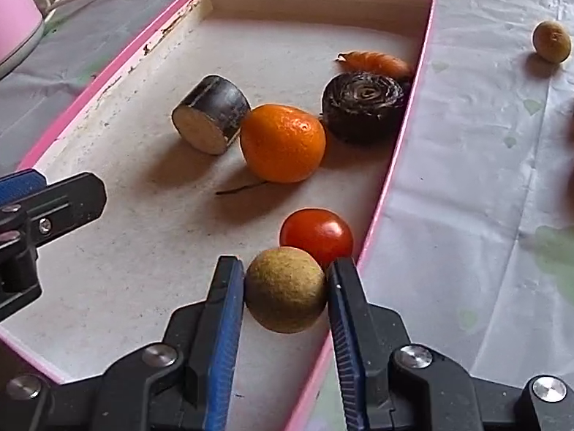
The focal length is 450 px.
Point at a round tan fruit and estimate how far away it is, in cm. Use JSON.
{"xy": [284, 279], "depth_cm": 11.4}
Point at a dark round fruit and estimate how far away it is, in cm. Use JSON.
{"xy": [361, 105], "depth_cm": 21.8}
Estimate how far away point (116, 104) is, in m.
0.285
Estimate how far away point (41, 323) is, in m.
0.184
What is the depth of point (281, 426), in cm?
14.1
